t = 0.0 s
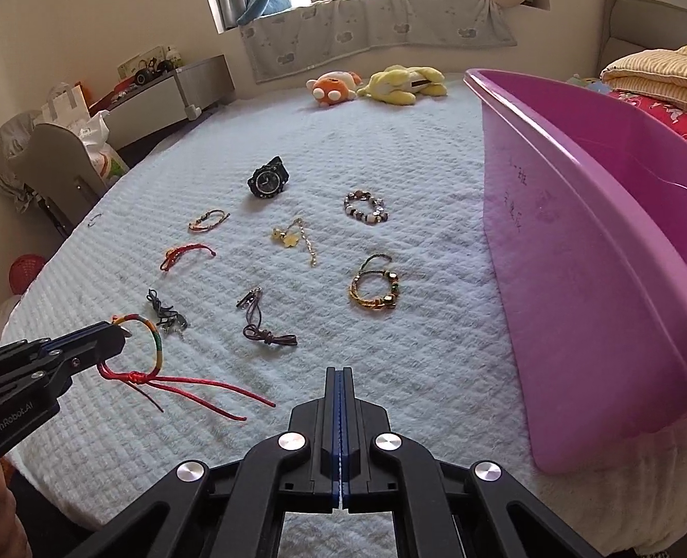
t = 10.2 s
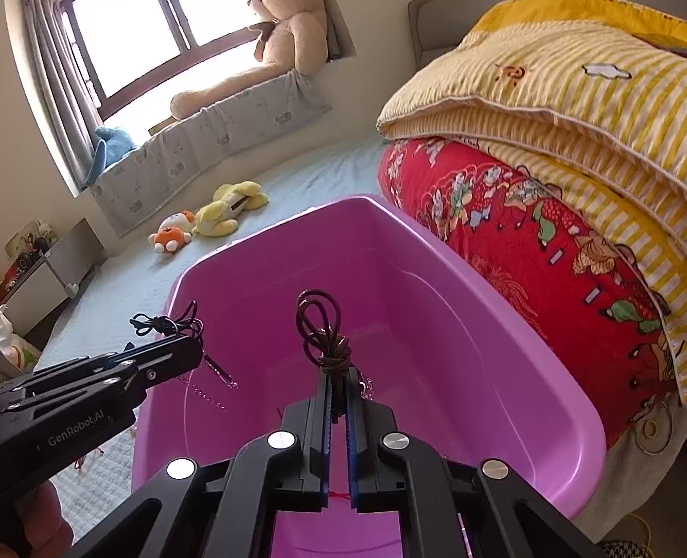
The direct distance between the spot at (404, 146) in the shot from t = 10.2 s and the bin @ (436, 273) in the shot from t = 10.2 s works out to thirty-three centimetres.
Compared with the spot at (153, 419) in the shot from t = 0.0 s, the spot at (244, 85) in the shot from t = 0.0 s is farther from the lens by ninety-nine centimetres.
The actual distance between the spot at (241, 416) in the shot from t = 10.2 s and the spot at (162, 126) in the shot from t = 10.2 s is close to one hundred eighty-two centimetres.
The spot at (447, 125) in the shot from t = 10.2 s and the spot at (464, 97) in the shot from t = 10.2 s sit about nine centimetres from each other.
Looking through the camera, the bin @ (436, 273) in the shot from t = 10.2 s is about twenty-four centimetres away.
